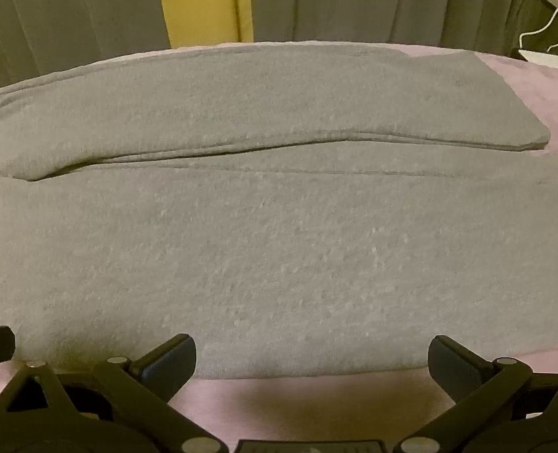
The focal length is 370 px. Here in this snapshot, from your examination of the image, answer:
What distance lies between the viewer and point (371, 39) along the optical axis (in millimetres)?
1185

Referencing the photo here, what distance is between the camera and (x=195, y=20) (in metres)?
1.062

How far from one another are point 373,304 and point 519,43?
1.376 metres

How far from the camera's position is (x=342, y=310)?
26.3 cm

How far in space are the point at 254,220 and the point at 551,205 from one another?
0.317m

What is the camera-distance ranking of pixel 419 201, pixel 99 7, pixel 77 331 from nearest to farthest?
pixel 77 331 < pixel 419 201 < pixel 99 7

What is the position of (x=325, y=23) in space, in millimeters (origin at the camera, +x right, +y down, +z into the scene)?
(143, -708, 1135)

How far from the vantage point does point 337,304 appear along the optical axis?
26.6cm

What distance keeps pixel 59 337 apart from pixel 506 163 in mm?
479

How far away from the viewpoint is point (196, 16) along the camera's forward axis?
1.050 m

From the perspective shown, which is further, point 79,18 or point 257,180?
point 79,18

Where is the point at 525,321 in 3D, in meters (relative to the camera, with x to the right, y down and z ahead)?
(0.202, 0.077, 0.248)

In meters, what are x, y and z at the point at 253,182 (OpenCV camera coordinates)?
(-0.022, -0.038, 0.324)

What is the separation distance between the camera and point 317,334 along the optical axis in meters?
0.253

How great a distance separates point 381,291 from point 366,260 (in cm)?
2.9

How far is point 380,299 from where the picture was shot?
0.878 ft

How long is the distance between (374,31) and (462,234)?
3.691ft

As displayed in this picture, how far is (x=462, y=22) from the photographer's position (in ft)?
3.585

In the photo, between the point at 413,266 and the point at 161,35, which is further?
the point at 161,35

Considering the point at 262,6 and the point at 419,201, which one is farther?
the point at 262,6

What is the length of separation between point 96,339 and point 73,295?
0.045 metres

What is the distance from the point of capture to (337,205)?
316 millimetres

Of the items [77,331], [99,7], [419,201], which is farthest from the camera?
[99,7]
